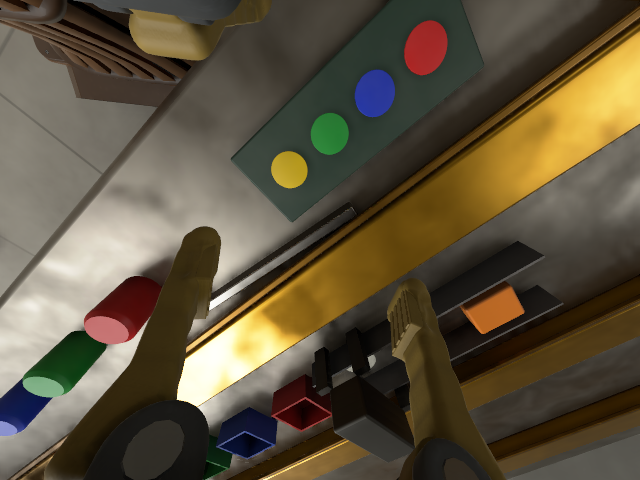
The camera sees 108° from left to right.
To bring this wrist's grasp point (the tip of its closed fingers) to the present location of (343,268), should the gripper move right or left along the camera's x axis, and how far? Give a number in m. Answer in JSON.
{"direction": "right", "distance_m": 0.026}

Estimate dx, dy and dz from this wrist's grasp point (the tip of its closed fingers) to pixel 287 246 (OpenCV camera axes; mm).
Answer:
(-25, -14, 81)

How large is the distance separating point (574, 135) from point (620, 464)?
6.021 ft

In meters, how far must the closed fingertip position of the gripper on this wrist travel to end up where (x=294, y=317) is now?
0.115

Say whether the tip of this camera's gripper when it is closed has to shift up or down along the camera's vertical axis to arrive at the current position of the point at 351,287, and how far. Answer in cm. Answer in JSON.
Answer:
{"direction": "down", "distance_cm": 2.5}

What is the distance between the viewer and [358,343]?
10.37 inches

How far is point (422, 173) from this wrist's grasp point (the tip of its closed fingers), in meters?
0.113

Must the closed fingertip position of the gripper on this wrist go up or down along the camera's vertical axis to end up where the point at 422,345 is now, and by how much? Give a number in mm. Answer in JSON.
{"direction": "down", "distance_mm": 23}

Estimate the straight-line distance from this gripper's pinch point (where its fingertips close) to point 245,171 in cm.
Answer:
10.1

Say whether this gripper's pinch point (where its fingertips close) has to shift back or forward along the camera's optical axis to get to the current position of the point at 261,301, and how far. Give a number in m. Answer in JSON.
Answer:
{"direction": "forward", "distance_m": 0.088}

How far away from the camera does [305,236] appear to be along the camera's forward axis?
0.679 feet

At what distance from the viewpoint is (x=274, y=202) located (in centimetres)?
19.3

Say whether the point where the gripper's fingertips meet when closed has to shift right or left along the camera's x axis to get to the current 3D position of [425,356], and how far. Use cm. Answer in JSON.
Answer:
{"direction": "right", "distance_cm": 4.6}

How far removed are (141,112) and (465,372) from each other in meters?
1.239

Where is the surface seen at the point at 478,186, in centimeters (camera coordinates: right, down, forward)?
(12.4, -4.2, 18.2)

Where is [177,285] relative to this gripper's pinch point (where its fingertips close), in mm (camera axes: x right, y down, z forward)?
(-46, -3, -51)

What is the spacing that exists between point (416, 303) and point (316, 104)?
14.4cm

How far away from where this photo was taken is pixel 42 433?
0.341m

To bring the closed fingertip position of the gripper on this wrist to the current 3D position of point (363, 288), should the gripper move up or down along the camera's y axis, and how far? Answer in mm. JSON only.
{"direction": "down", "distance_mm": 26}

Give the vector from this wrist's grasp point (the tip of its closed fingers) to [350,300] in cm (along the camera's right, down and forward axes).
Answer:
(3.5, 3.9, 9.2)
